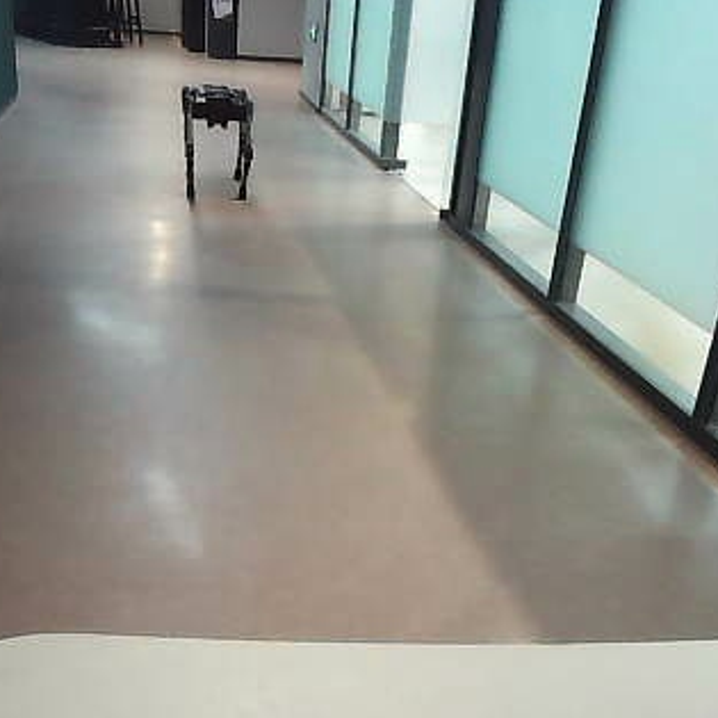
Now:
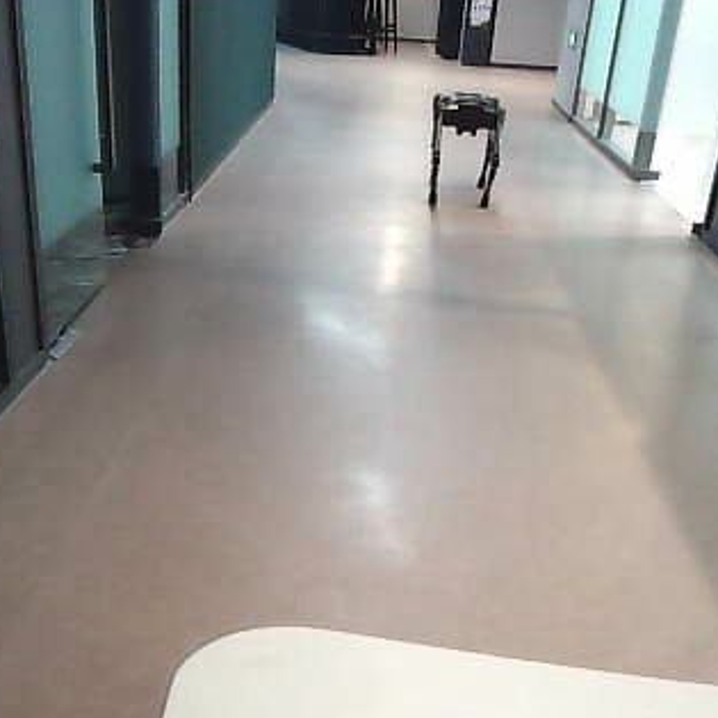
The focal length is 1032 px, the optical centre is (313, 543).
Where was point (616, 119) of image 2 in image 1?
[361, 110]
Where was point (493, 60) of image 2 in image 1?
[239, 53]
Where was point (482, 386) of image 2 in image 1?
[254, 376]
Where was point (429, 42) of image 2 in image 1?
[174, 34]
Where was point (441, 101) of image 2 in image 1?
[189, 94]
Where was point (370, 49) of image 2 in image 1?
[114, 41]
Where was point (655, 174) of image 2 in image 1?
[402, 163]
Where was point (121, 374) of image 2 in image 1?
out of view
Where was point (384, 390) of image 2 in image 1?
[156, 387]
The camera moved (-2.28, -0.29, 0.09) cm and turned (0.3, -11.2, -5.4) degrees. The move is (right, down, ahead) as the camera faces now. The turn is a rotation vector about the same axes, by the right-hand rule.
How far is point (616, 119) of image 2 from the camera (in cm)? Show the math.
In image 1: (361, 110)
Lens distortion: small
Without the rotation = (361, 110) rotated by (-0.3, 11.2, 5.4) degrees = (609, 119)
Disparity in x = 609 − 616 = -7 px, too small to triangulate
Depth by eye ≈ 595.4 cm
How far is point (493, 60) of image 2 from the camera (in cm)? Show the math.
In image 1: (239, 53)
Lens distortion: small
Without the rotation = (239, 53) rotated by (-0.3, 11.2, 5.4) degrees = (488, 60)
Disparity in x = 488 − 493 = -5 px, too small to triangulate
Depth by eye ≈ 755.1 cm
